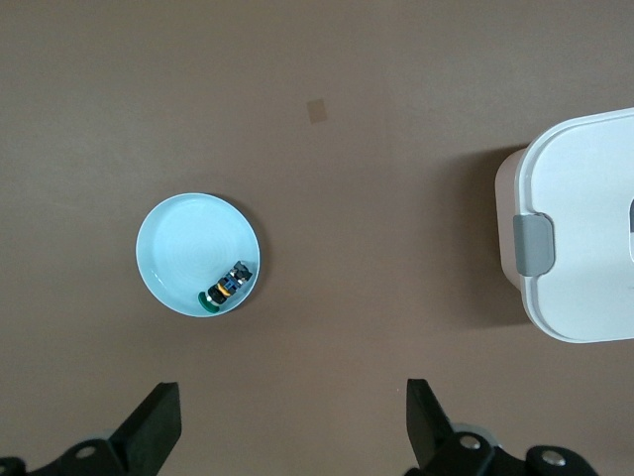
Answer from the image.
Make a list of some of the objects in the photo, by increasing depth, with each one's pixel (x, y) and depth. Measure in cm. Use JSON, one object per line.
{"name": "white plastic storage box", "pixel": [565, 200], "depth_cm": 38.3}
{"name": "small toy figure", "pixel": [211, 299], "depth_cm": 55.1}
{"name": "light blue plate", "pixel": [187, 241], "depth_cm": 57.2}

